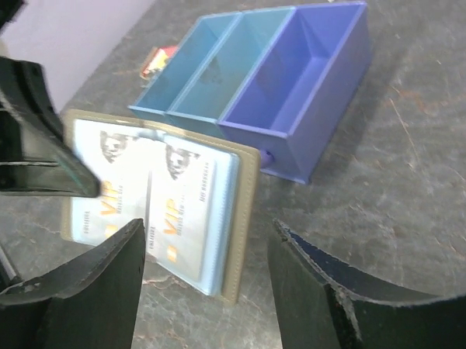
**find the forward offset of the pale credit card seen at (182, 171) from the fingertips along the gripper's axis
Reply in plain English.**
The along-axis distance from the fingertips to the pale credit card seen at (182, 171) works out to 60 millimeters.

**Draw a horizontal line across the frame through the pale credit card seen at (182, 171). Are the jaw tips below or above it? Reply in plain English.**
The jaw tips appear below the pale credit card seen at (182, 171) in the frame.

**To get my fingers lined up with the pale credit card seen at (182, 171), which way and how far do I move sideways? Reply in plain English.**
The off-center distance of the pale credit card seen at (182, 171) from the gripper centerline is 15 millimeters left.

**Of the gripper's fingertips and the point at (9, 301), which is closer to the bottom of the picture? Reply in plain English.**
The point at (9, 301) is nearer the bottom of the picture than the gripper's fingertips.

